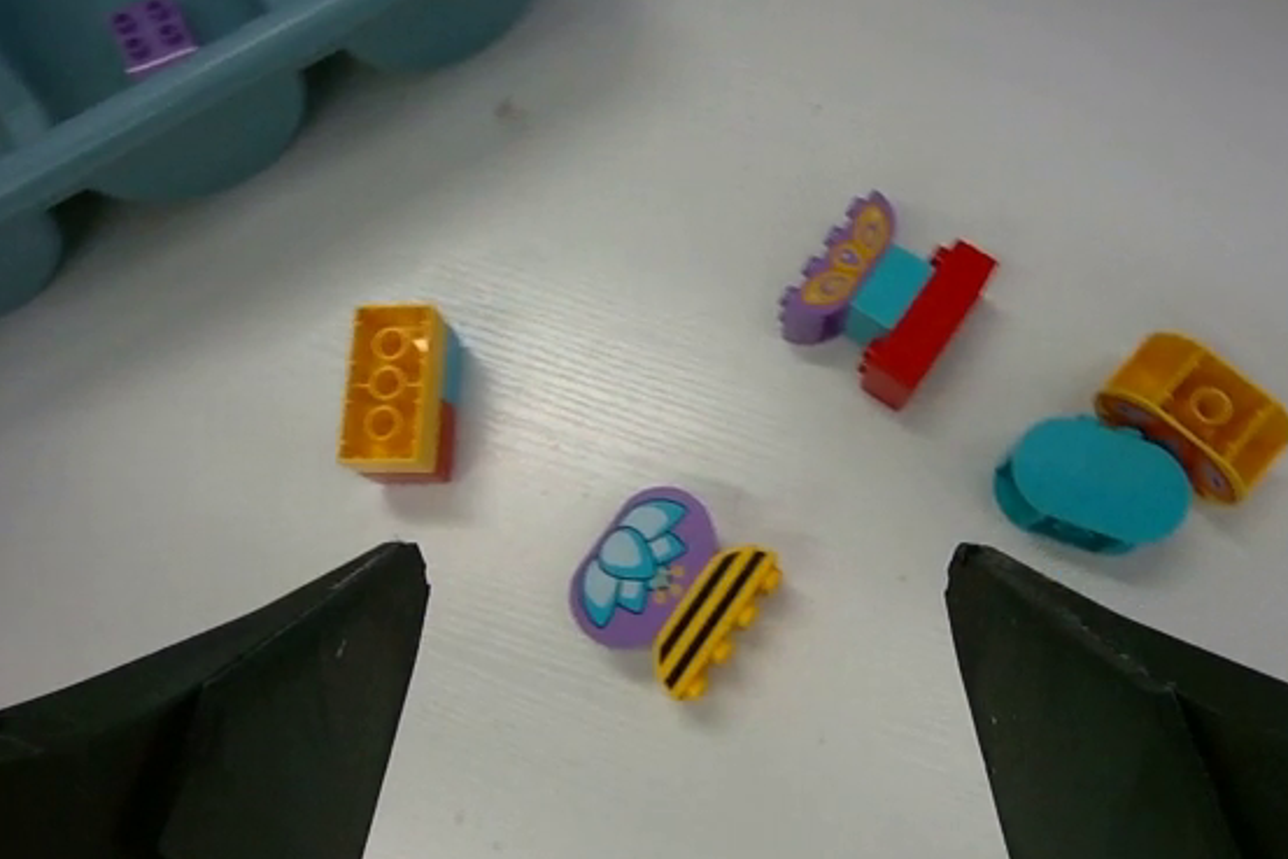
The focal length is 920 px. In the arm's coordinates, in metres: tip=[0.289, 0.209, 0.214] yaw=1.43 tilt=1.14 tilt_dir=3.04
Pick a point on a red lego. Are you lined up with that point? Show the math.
Red lego: at (900, 359)
Spot straight below the gripper: (727, 641)
Offset right in the image ~ 0.066 m
Offset up in the image ~ 0.103 m
Image right, in the arm's axes = (cos(yaw), sin(yaw)) = (cos(1.43), sin(1.43)) = (0.140, 0.990)
Image up, in the arm's axes = (-sin(yaw), cos(yaw)) = (-0.990, 0.140)
Move = offset right * image right + offset up * image up = 0.066 * (0.140, 0.990) + 0.103 * (-0.990, 0.140) = (-0.093, 0.080) m
New position = tip + move = (0.289, 0.209) + (-0.093, 0.080) = (0.196, 0.289) m
Length of the move = sqrt((-0.093)**2 + 0.080**2) = 0.123 m
Lined up (within 0.02 m)? 0.123 >= 0.02, so no
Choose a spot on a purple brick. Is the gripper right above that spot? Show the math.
Purple brick: at (154, 33)
Spot straight below the gripper: (727, 641)
Offset right in the image ~ -0.261 m
Offset up in the image ~ 0.274 m
Image right, in the arm's axes = (cos(yaw), sin(yaw)) = (cos(1.43), sin(1.43)) = (0.140, 0.990)
Image up, in the arm's axes = (-sin(yaw), cos(yaw)) = (-0.990, 0.140)
Move = offset right * image right + offset up * image up = -0.261 * (0.140, 0.990) + 0.274 * (-0.990, 0.140) = (-0.308, -0.220) m
New position = tip + move = (0.289, 0.209) + (-0.308, -0.220) = (-0.019, -0.011) m
Length of the move = sqrt((-0.308)**2 + (-0.220)**2) = 0.379 m
Lined up (within 0.02 m)? 0.379 >= 0.02, so no
